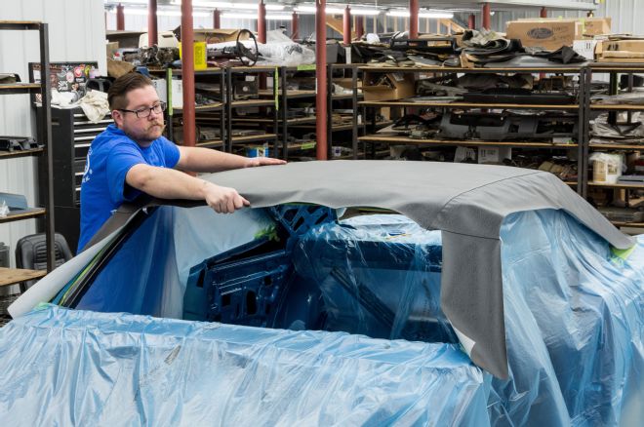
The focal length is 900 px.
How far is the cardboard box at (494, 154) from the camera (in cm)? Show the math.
Opposite edges: (477, 154), (511, 154)
Physical size ~ 38.3 cm
Apparent size = 511 - 477 = 34 px
Distance = focal length * physical size / apparent size = 900 * 38.3 / 34 = 1013.8 cm
